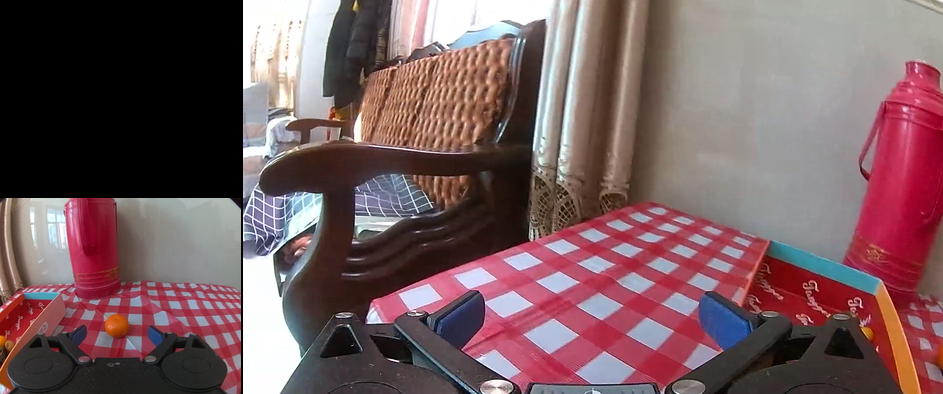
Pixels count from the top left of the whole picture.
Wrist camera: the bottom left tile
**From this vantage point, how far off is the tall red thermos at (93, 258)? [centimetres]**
Roughly 24.8 centimetres.

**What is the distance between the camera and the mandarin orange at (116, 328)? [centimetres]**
Roughly 17.2 centimetres.

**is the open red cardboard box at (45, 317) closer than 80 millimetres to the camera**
No.

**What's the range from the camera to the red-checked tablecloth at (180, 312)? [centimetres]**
Roughly 22.7 centimetres.

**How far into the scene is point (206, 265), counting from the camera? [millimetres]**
Roughly 323 millimetres.

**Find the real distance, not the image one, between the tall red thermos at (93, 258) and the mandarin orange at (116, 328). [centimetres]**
Roughly 17.0 centimetres.

